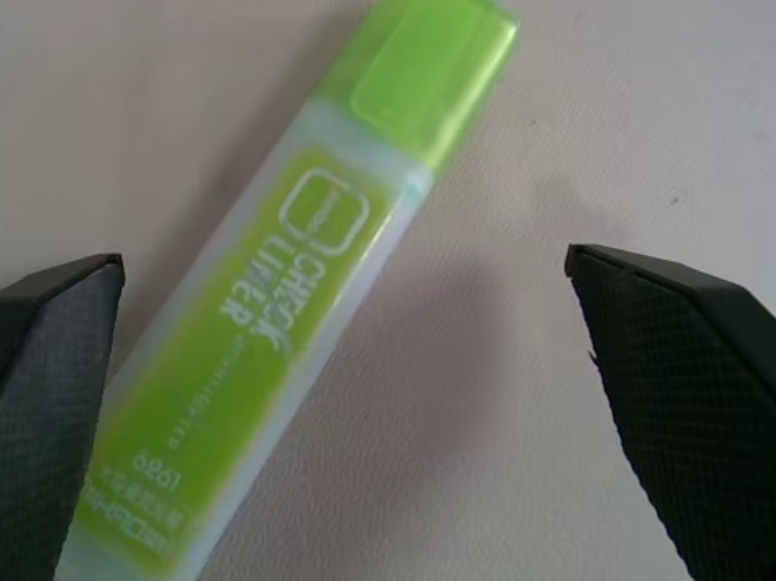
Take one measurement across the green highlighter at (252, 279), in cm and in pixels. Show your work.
True size: about 2.3 cm
Edges: (204, 250), (341, 332)
Size in pixels = sqrt((341 - 204)^2 + (332 - 250)^2) = 160 px
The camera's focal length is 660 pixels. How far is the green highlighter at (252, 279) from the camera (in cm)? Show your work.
Distance from the camera = focal length * true size / size in pixels = 660 * 2.3 / 160 = 9.5 cm
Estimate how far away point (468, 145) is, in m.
0.119
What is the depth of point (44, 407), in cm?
7.0
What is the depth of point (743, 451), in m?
0.064
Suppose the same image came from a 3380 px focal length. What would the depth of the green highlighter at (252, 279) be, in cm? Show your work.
Distance from the camera = focal length * true size / size in pixels = 3380 * 2.3 / 160 = 48.6 cm
